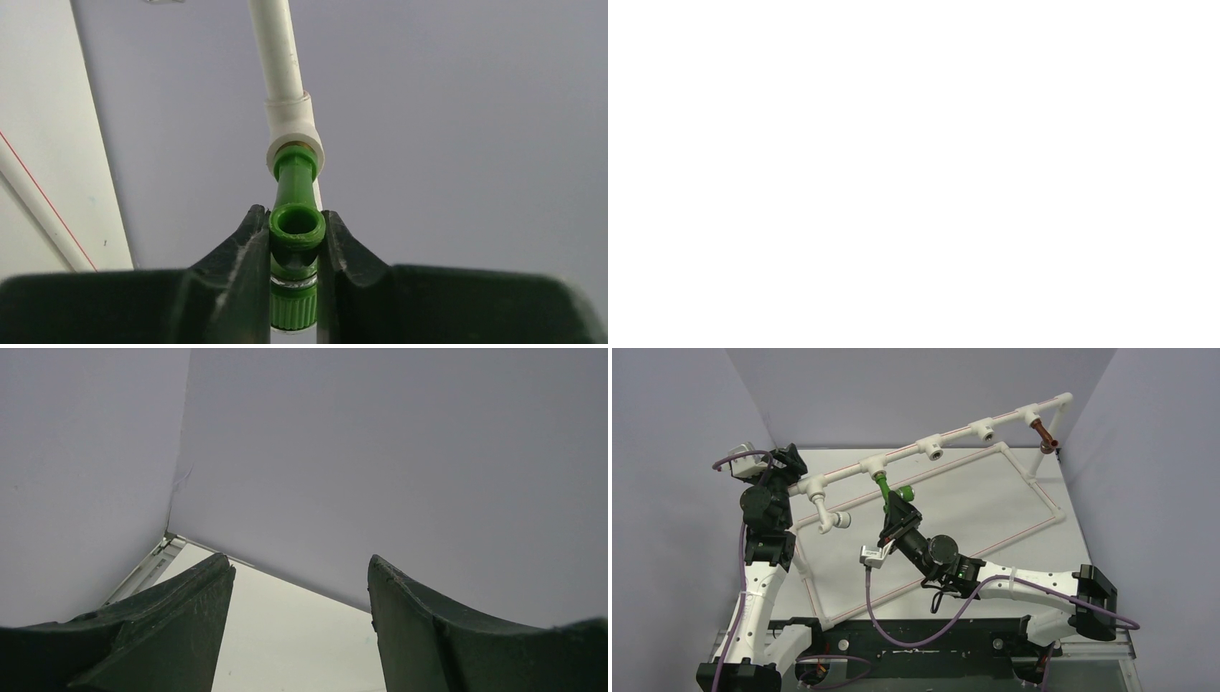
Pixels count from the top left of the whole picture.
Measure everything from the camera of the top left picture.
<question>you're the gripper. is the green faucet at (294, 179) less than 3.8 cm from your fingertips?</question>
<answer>Yes</answer>
